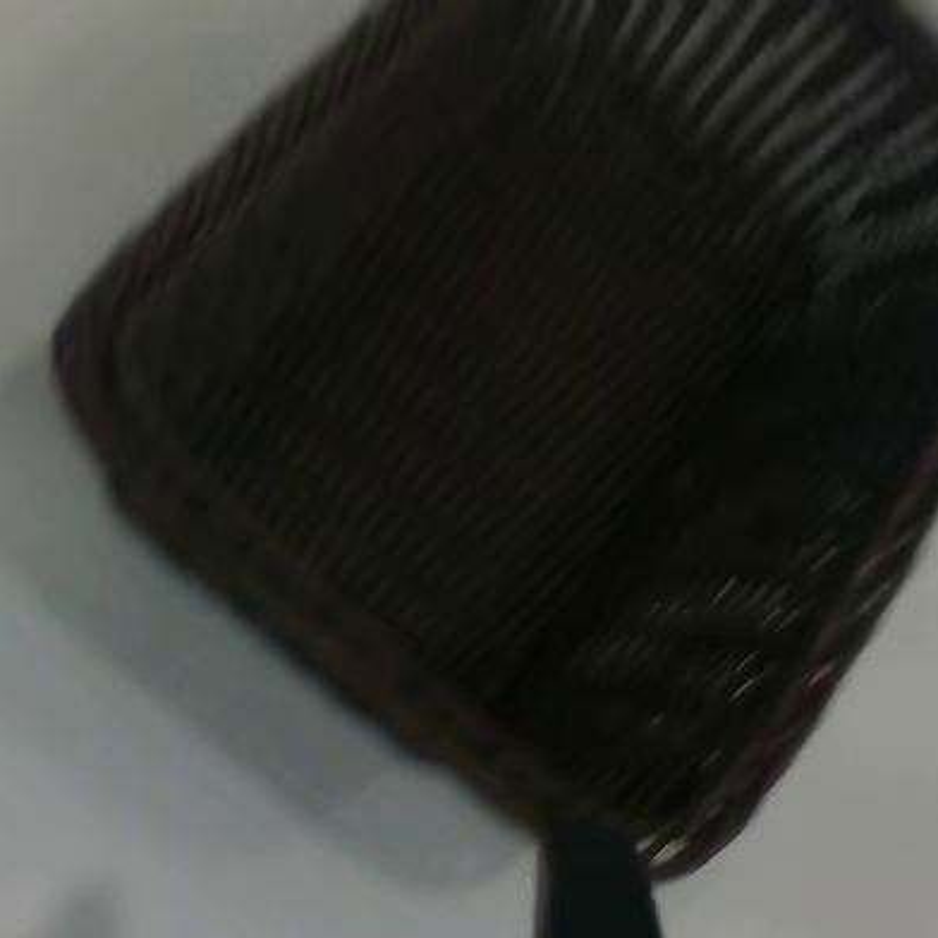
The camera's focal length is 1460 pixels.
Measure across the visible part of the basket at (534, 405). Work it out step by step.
Real span ≈ 19.4 cm
Edge pixels: (284, 91), (908, 571)
Apparent span = √((908 − 284)² + (571 − 91)²) = 787 px
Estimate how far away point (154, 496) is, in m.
0.32
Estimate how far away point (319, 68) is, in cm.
34.8
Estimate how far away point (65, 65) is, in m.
0.44
